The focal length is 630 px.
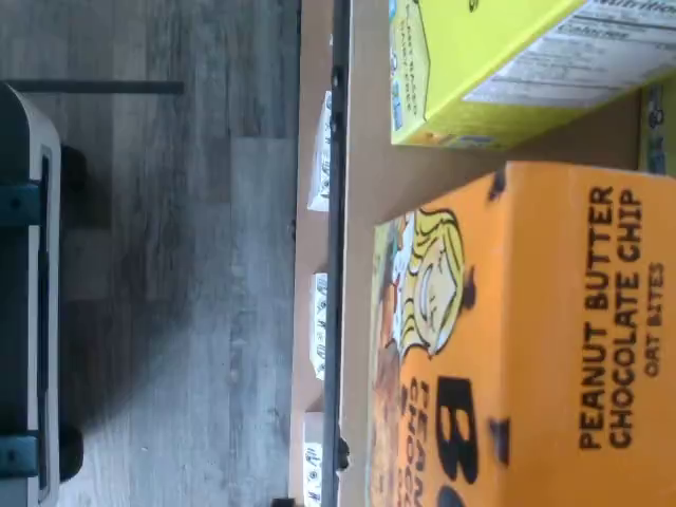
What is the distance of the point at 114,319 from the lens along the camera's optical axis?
0.948 metres

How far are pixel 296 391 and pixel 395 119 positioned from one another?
708mm

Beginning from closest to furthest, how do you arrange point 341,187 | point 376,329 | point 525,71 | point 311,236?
point 525,71 < point 376,329 < point 341,187 < point 311,236

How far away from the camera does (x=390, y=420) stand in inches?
7.44

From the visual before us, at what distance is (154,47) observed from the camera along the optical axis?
0.968 metres

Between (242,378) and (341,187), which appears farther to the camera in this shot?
(242,378)

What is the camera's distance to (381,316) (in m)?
0.221

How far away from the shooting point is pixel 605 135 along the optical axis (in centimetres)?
27.6

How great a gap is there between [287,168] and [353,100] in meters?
0.738

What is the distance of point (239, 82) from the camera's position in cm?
98.1

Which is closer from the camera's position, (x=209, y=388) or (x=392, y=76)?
(x=392, y=76)

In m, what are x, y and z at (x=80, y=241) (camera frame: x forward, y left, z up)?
(0.945, 0.393, 0.035)

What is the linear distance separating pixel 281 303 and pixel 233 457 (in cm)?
24.1

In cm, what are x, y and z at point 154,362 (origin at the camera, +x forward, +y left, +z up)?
(95.2, 28.6, -14.5)

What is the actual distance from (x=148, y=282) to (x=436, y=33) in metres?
0.830

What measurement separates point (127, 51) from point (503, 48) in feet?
3.047

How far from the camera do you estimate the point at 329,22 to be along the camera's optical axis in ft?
3.013

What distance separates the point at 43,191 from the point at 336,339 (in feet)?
1.534

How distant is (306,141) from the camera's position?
92.0cm

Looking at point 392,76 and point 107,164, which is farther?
point 107,164

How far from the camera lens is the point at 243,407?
966mm

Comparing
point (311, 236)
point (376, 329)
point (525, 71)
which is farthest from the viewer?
point (311, 236)

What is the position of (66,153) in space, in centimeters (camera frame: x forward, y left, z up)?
(81.8, 35.8, 14.2)
